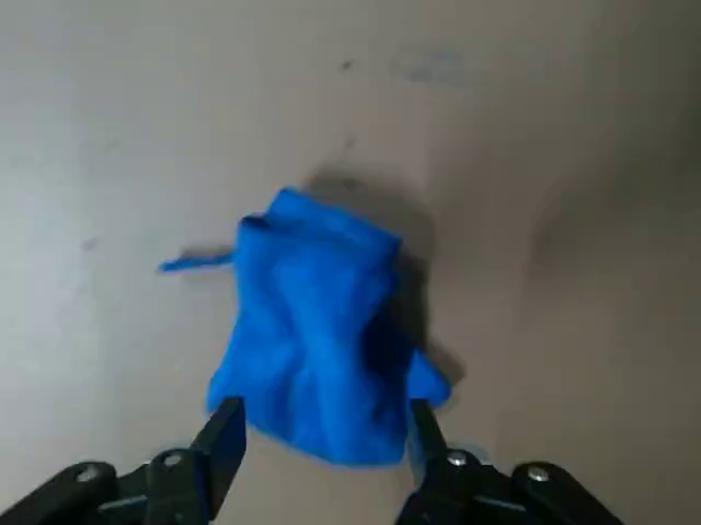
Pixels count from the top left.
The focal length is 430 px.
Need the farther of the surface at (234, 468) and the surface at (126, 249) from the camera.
The surface at (126, 249)
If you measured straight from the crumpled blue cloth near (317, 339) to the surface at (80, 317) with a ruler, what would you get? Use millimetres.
Around 138mm
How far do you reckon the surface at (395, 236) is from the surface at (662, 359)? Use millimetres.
Around 182mm
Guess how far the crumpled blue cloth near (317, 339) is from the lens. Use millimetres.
Around 202mm
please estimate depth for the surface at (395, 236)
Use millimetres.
Around 203mm
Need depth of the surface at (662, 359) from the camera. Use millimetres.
Around 248mm
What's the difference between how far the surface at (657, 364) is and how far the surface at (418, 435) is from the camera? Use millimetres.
Around 130mm
